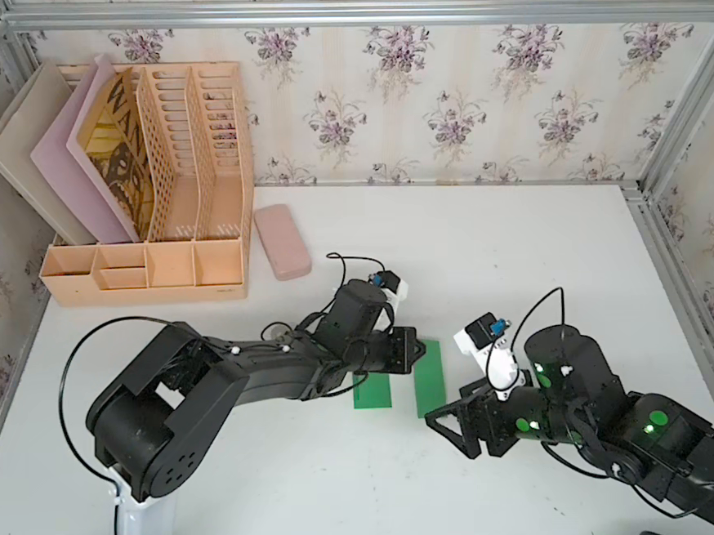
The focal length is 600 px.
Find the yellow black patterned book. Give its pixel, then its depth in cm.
(113, 138), 100.0 cm
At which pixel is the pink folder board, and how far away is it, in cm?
(60, 146), 86.9 cm
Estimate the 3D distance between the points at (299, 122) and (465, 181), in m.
0.375
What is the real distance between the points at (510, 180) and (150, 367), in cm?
93.7
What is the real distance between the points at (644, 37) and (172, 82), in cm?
83.8
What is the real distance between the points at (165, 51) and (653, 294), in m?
0.982
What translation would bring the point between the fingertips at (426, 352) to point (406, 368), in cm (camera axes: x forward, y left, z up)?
-10.4, 4.2, -0.3
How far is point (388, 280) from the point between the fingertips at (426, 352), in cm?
13.8
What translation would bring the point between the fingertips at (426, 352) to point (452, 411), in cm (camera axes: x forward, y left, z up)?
-25.7, 0.6, -1.8
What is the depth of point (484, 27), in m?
1.037
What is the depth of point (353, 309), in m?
0.747
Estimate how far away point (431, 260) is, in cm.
110.1
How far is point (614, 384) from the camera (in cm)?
58.2
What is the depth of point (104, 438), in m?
0.524
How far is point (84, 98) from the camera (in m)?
0.933
